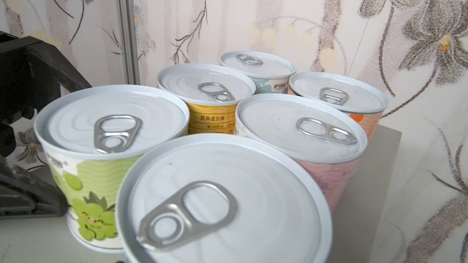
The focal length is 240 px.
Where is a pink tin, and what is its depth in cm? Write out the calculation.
Location: (299, 125)
Opposite edges: (255, 95), (353, 174)
Size in the image = √((353 - 255)² + (174 - 95)²) = 126 px
True size ≈ 7.5 cm
Depth = focal length · true size / size in the image = 240 · 7.5 / 126 = 14.3 cm
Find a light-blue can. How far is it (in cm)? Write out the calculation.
Location: (224, 225)
Opposite edges: (123, 245), (330, 245)
Size in the image = 330 - 123 = 207 px
True size ≈ 6.3 cm
Depth = focal length · true size / size in the image = 240 · 6.3 / 207 = 7.3 cm
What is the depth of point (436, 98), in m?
0.332
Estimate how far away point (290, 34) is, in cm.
43.0
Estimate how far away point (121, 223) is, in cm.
7.2
